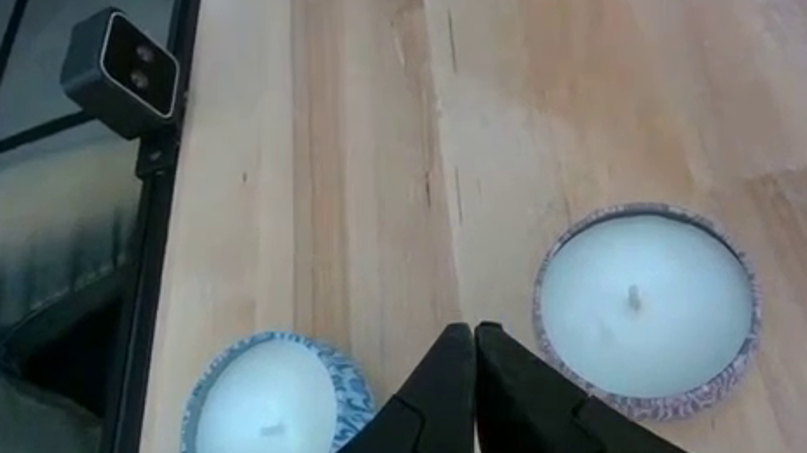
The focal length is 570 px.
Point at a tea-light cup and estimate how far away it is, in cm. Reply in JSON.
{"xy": [647, 298], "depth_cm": 16.1}
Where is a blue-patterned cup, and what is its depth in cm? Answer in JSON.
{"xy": [279, 406], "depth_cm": 18.3}
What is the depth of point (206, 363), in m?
0.236
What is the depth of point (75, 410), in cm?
59.0
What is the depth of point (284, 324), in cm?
23.1
